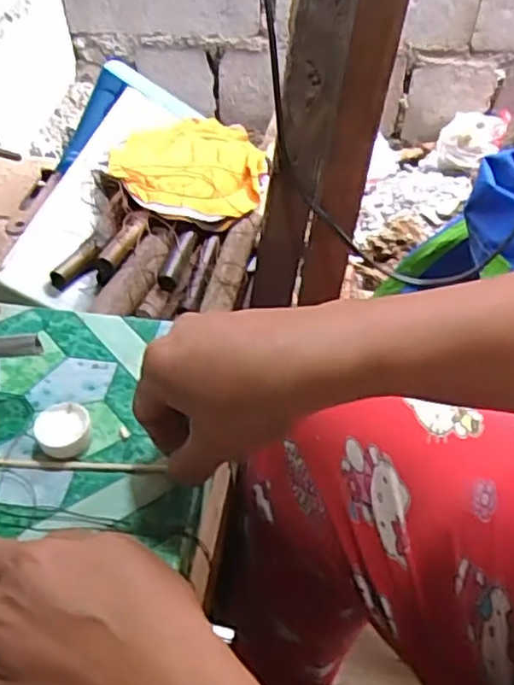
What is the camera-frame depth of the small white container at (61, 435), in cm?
38.7
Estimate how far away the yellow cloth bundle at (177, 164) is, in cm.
70.7
